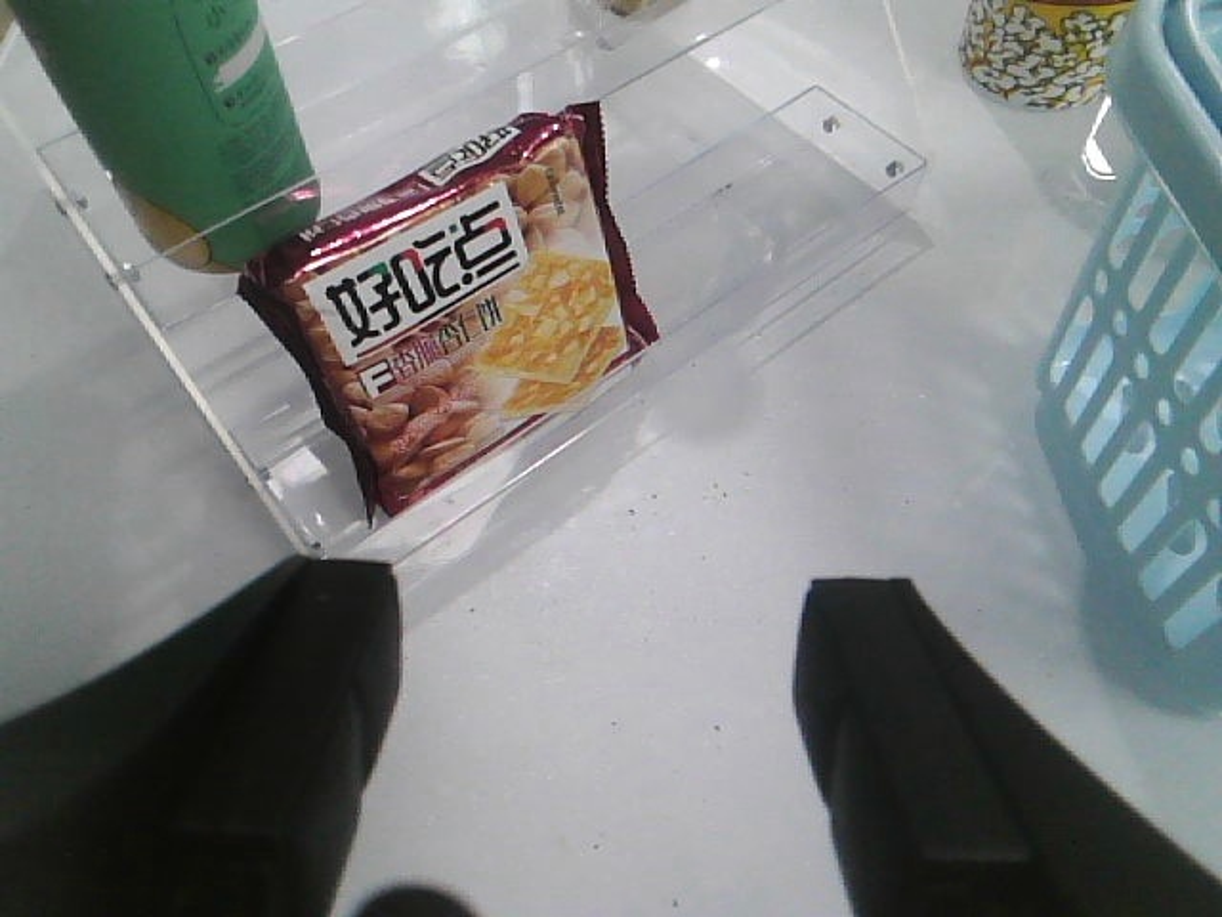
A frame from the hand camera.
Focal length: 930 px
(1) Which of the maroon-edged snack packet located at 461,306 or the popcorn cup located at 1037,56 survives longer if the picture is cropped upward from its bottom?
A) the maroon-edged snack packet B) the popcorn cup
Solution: B
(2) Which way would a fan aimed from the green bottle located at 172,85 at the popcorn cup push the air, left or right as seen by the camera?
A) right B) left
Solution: A
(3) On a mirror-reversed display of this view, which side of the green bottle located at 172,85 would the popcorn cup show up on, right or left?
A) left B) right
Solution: A
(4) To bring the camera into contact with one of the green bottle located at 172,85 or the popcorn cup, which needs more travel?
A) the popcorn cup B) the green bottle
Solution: A
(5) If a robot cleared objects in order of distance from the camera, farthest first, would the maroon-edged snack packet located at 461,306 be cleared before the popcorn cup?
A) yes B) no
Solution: B
